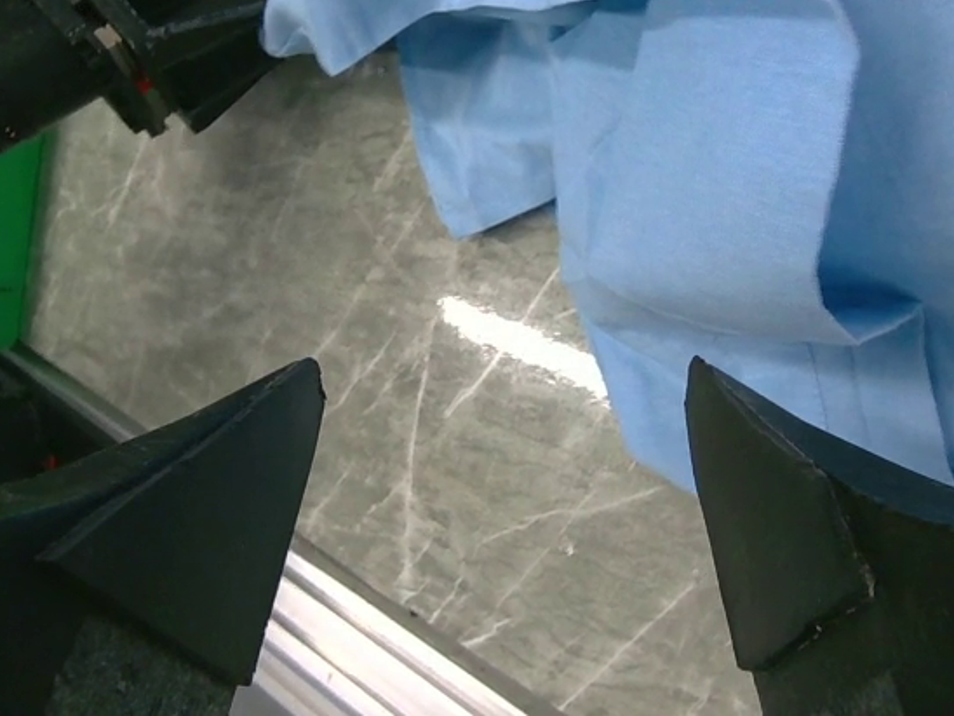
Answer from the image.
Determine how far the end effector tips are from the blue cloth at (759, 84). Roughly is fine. 8 centimetres
